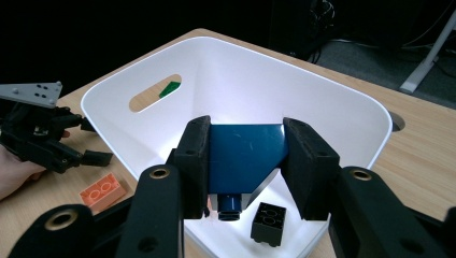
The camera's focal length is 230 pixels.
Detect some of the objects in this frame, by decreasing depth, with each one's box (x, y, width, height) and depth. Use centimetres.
1. white plastic bin: [82, 37, 309, 220]; 33.1 cm
2. orange lego brick: [80, 173, 46, 39]; 31.0 cm

